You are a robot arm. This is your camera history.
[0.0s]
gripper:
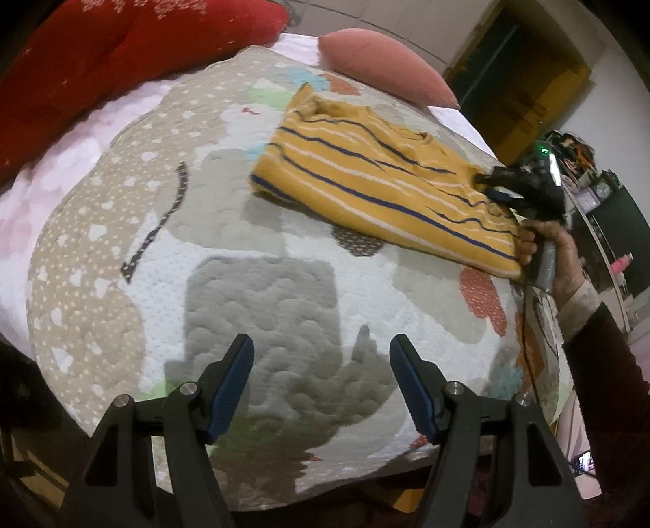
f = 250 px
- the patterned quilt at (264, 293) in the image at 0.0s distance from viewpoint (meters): 0.152
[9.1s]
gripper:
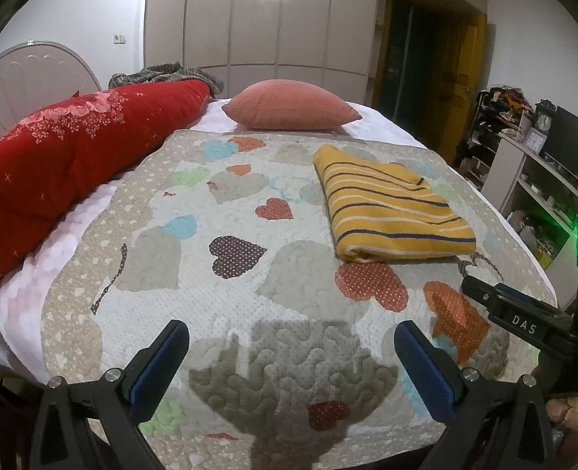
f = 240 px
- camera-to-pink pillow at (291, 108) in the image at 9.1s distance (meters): 0.651
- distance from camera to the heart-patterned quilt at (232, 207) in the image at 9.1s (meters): 0.375
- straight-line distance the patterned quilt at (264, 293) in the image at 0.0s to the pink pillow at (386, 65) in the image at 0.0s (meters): 0.637
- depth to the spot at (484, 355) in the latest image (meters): 0.199
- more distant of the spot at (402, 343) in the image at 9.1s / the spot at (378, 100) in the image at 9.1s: spot at (378, 100) in the image at 9.1s
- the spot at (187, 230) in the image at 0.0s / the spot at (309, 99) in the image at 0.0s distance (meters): 0.238
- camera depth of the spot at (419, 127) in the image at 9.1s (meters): 2.743
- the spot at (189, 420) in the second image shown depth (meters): 0.151
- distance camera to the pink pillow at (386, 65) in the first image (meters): 0.449
